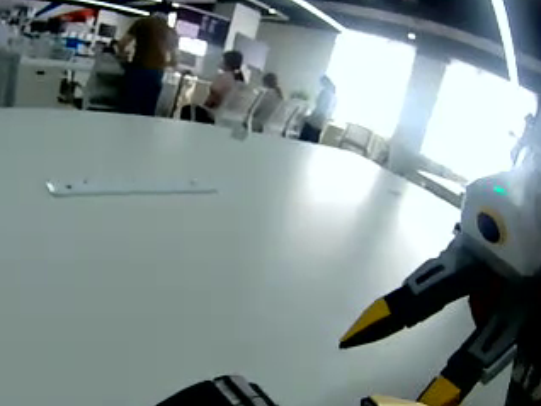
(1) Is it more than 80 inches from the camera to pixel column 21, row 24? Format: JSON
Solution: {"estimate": true}
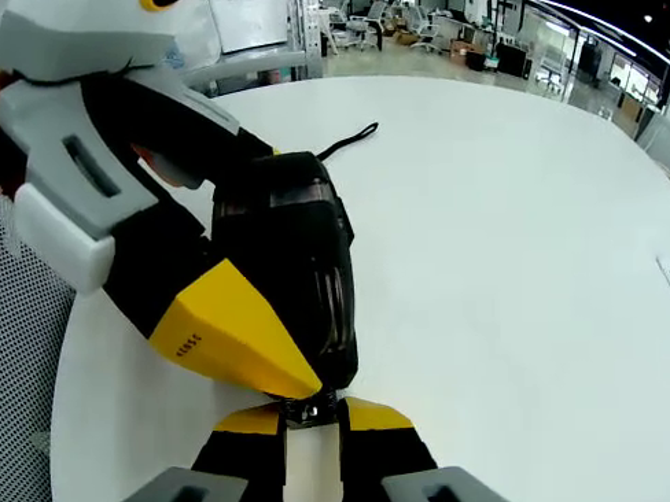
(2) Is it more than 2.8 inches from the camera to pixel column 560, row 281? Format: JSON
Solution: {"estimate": true}
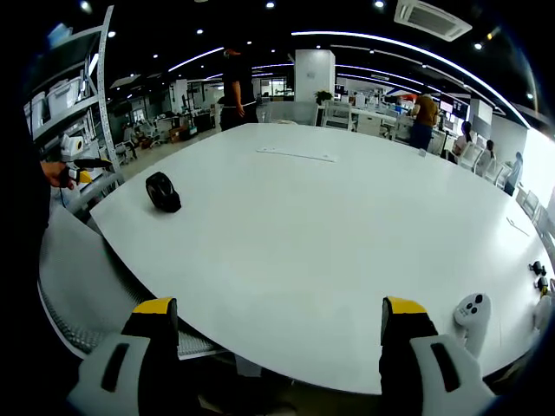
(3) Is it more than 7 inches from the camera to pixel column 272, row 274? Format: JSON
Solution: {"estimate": true}
